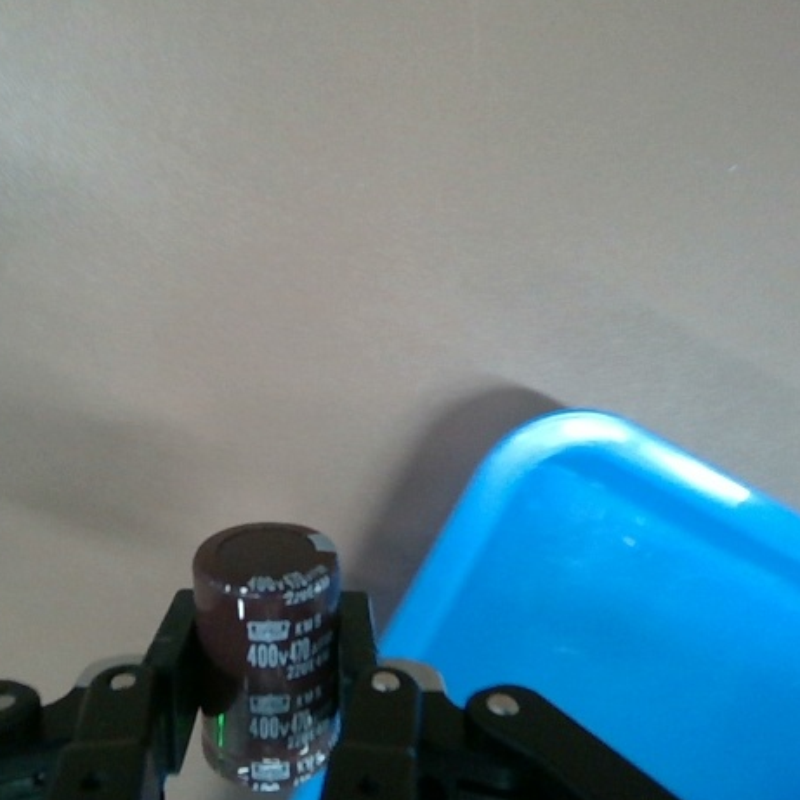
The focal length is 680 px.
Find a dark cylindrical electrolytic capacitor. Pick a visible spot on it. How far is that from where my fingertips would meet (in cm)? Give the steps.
Where the fingertips would meet: at (270, 653), depth: about 16.4 cm
Dark cylindrical electrolytic capacitor: at (266, 575), depth: about 12.6 cm
Ahead = object depth - fingertip depth = 12.6 - 16.4 = -3.8 cm
Right of the fingertips: about 0.2 cm
Down from the fingertips: about -2.9 cm
Total distance = sqrt(ahead^2 + right^2 + down^2) = sqrt((-3.8)^2 + 0.2^2 + (-2.9)^2) = 4.8 cm
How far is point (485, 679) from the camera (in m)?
0.257
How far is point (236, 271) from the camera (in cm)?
22.9
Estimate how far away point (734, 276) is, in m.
0.244
